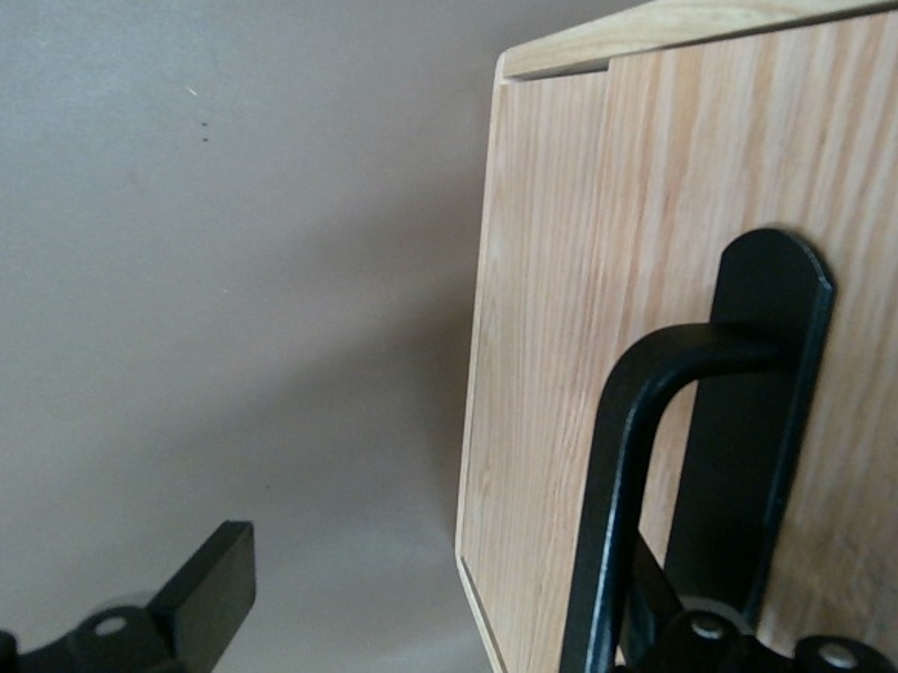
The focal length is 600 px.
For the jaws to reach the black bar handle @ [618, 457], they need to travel 4.4 centimetres to the right, 2.8 centimetres up and 3.3 centimetres back.
